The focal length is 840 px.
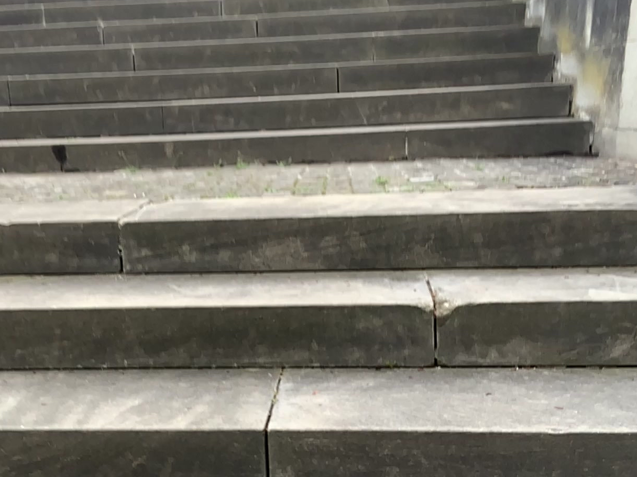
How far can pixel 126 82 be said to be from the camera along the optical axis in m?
4.56

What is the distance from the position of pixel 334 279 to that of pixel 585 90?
1927 mm

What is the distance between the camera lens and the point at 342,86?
4250 millimetres

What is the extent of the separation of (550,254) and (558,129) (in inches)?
68.6

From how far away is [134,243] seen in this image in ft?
7.12

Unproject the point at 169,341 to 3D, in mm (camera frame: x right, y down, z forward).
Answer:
(-335, 232, 1872)

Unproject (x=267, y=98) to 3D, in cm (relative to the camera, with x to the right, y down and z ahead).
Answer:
(-25, -70, 419)

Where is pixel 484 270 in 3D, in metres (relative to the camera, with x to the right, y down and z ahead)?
(0.40, 0.08, 2.04)

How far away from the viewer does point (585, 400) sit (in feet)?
5.27

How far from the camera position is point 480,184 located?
3.13 metres

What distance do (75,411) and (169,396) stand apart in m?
0.19

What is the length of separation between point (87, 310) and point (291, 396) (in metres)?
0.63

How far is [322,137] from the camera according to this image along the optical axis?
3837 millimetres

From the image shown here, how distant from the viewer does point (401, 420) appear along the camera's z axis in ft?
5.26

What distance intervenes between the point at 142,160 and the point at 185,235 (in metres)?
1.72

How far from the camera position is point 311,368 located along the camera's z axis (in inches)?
69.4

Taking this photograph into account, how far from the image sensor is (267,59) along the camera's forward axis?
15.1 feet

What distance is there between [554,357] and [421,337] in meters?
0.28
